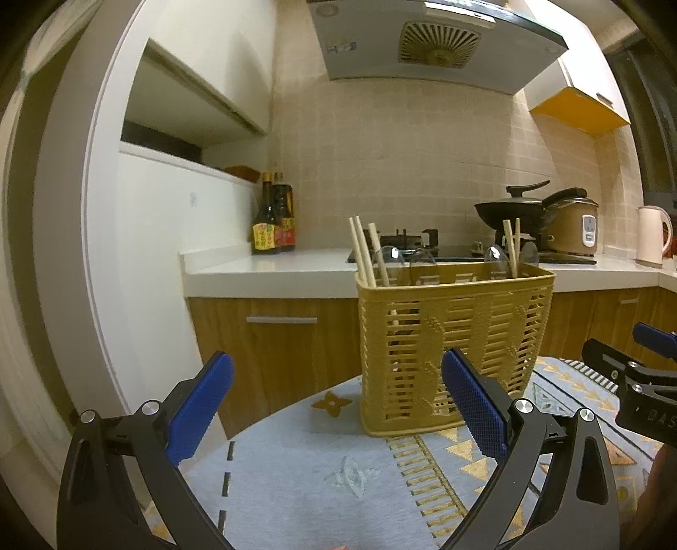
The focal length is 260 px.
Give the depth of the surface at column 217, row 296 relative to the camera. Report lengths in inches. 19.3 inches
Estimate the camera's range to the surface at column 457, row 195. Report lengths in inches. 37.5 inches
What's the depth to the surface at column 258, row 255 (inches)? 32.6 inches
How much distance lies between the surface at column 432, row 346 and the surface at column 258, row 255, point to point (inches)? 29.0 inches
For the surface at column 433, row 312 and the surface at column 488, row 265, which is farther from the camera? the surface at column 488, row 265
Compute the depth of the surface at column 194, row 417 in camera coordinates. Report lengths in inches. 2.8 inches
Is the surface at column 432, row 346 more distant from the camera than 9.6 inches? Answer yes or no. no
Quick check: how far is the surface at column 217, row 296 from the surface at column 194, row 417 (inches)? 18.3 inches
